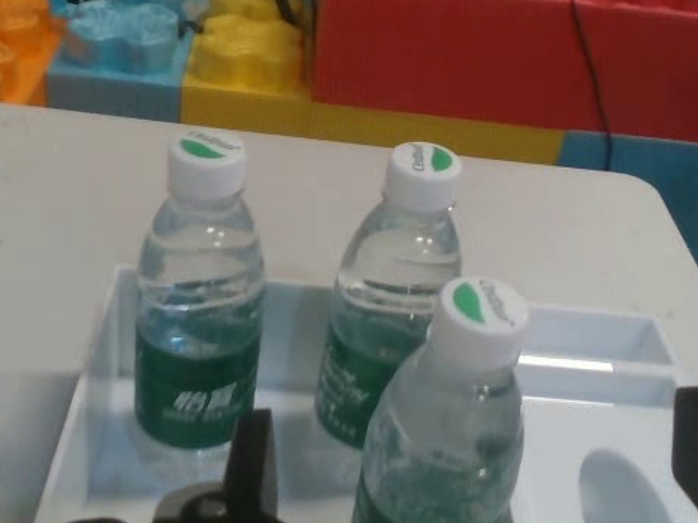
Of the pair the bin bottles at (199, 317) and the spot at (84, 298), the one farther out is the spot at (84, 298).
Of the pair the spot at (443, 91) and the spot at (127, 269), the one farther out is the spot at (443, 91).
The vector from the spot at (600, 123) to the spot at (371, 93) has a length of 26.9 cm.
